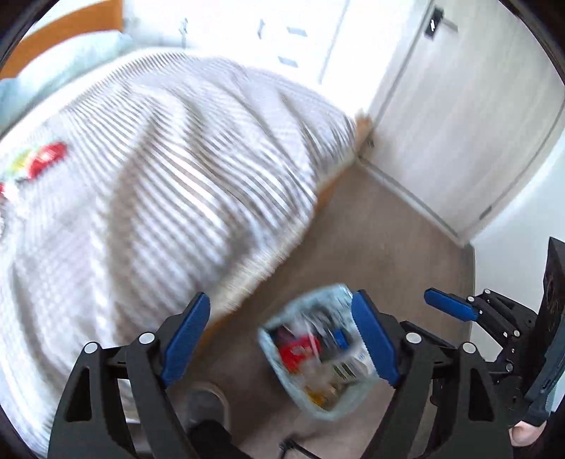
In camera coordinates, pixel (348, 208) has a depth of 0.93 meters.
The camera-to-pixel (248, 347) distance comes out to 0.55 meters.
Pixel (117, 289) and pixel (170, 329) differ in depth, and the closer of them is pixel (170, 329).
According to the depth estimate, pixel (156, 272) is 0.17 meters from the camera.
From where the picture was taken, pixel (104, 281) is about 0.14 meters away.
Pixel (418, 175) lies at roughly 0.95 meters from the camera.
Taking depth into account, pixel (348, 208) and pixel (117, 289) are 0.92 meters apart.
